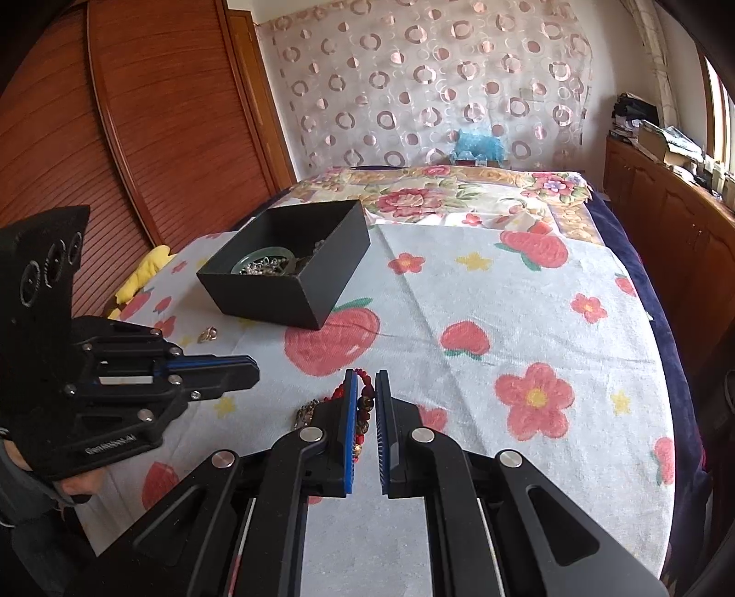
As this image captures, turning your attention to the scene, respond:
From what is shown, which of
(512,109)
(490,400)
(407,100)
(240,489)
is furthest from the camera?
(407,100)

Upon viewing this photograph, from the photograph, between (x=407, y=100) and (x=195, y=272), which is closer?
(x=195, y=272)

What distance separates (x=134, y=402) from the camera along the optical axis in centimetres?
8.9

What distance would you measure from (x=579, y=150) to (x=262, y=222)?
82.50 inches

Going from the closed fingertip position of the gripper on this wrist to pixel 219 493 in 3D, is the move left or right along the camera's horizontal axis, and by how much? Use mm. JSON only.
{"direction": "left", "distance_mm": 37}

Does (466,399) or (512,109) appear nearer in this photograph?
(466,399)

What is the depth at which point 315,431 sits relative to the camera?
79 millimetres

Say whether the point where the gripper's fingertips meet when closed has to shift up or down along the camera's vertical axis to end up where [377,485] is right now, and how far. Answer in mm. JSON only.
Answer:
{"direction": "down", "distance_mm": 60}

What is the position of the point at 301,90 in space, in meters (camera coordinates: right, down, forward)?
(-0.507, -1.700, 1.667)

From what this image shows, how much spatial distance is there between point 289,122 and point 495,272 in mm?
2360

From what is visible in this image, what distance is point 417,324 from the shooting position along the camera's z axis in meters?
0.21

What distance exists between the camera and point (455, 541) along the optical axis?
1.63 inches

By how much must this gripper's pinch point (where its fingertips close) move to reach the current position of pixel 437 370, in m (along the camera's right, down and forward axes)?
(0.046, 0.004, 0.050)

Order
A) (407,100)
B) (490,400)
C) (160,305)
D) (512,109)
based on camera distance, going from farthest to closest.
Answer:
(407,100)
(512,109)
(160,305)
(490,400)

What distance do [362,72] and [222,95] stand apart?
3.665ft

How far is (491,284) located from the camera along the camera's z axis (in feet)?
0.74

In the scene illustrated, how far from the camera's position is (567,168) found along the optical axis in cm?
141.3

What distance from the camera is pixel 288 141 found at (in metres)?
2.03

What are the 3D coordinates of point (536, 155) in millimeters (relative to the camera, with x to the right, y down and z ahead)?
(1161, -1052, 1460)

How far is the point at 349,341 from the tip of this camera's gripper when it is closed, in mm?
87

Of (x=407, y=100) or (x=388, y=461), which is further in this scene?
(x=407, y=100)

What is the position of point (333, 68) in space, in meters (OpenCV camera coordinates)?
(-0.238, -1.749, 1.486)

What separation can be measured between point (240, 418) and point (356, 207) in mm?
209

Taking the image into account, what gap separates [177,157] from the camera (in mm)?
778

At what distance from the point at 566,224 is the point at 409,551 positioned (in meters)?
1.01

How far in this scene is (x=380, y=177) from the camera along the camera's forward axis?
1.29m

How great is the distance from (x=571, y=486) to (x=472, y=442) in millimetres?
68
